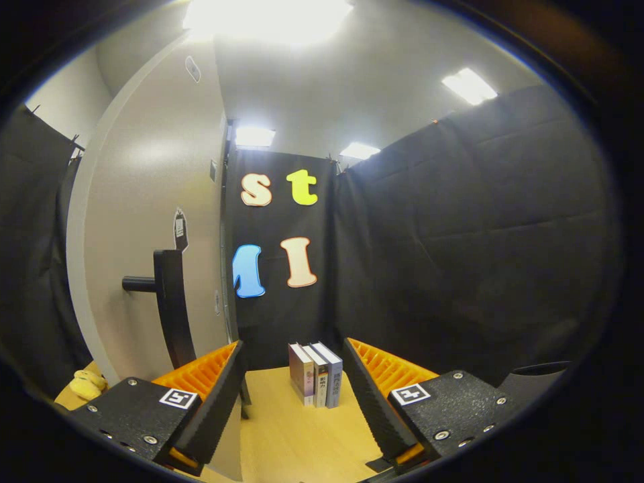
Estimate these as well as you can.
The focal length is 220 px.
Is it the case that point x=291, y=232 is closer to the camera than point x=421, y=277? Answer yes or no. No
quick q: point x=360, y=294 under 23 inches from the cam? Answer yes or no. No
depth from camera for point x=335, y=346 It's about 44.1 inches away.
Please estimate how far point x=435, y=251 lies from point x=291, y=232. About 30.1 inches apart.
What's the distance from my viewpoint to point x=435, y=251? I'd say 31.5 inches.
